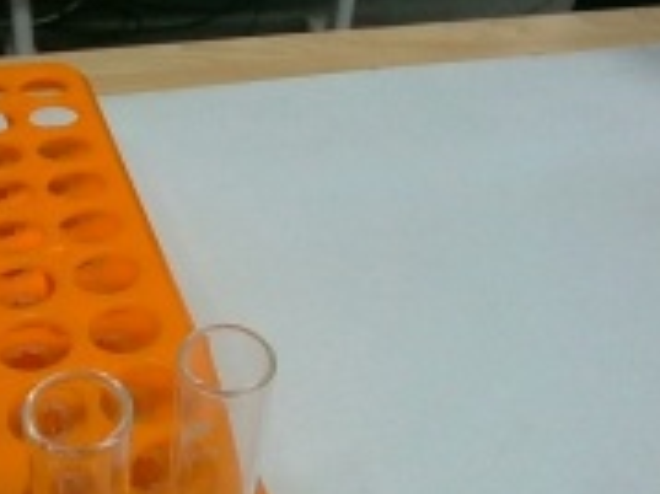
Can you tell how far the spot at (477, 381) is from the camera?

It's roughly 27.2 centimeters from the lens.

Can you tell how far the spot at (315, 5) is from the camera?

It's roughly 219.9 centimeters from the lens.

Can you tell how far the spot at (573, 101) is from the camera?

It's roughly 46.1 centimeters from the lens.

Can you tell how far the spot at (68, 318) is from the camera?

It's roughly 19.6 centimeters from the lens.

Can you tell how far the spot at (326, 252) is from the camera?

It's roughly 31.5 centimeters from the lens.

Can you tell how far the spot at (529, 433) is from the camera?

It's roughly 25.8 centimeters from the lens.

